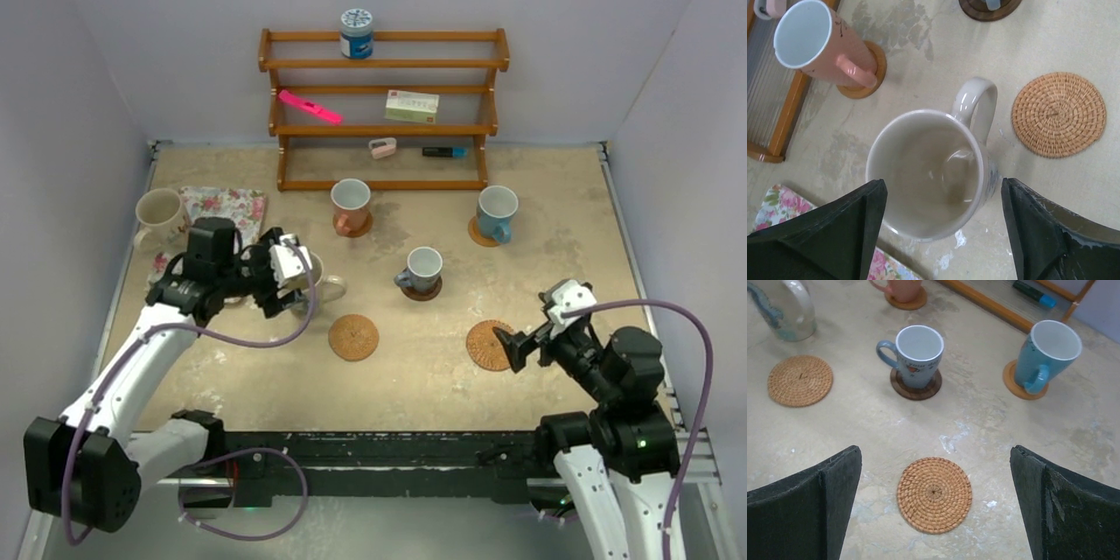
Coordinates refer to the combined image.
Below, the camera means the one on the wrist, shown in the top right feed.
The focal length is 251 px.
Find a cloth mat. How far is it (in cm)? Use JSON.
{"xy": [782, 207], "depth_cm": 38.4}
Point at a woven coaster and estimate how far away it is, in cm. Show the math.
Pixel: (1059, 114)
Edges: (1016, 135), (1100, 94)
Apparent span = sqrt((1100 - 1016)^2 + (135 - 94)^2) = 93 px
Actual span: about 10.1 cm
Depth = focal length * actual span / apparent span = 251 * 10.1 / 93 = 27.3 cm
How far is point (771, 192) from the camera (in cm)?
38.1
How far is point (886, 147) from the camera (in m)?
0.20
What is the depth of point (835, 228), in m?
0.09
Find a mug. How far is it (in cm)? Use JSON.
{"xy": [925, 175], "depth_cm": 26.6}
